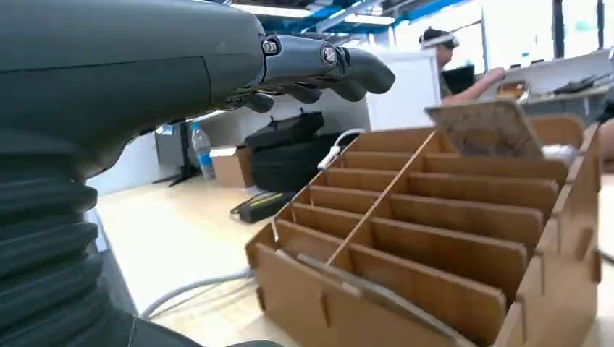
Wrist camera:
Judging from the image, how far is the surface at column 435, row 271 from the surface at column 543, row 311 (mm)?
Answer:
Approximately 52 mm.
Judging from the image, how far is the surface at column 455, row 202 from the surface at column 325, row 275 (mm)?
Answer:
Approximately 96 mm.
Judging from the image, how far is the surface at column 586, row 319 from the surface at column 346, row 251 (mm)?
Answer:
Approximately 168 mm.
